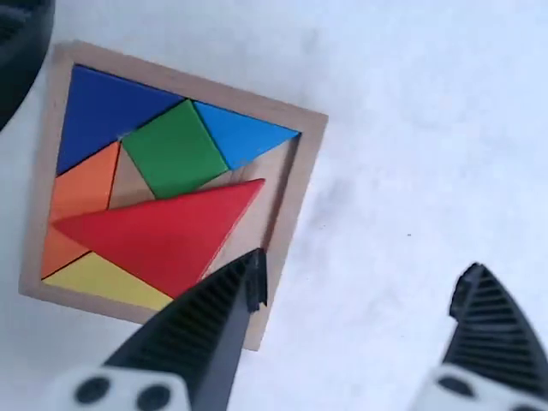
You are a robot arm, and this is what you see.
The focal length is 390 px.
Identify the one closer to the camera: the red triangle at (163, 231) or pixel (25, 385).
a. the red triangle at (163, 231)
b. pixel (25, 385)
a
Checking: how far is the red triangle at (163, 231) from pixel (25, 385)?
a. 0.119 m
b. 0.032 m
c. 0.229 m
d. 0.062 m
a
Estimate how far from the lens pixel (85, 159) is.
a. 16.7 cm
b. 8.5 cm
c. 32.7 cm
a
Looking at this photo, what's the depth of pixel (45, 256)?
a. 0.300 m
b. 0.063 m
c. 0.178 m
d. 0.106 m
c
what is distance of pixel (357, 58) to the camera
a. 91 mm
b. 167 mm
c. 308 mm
b
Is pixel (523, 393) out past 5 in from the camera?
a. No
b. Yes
a
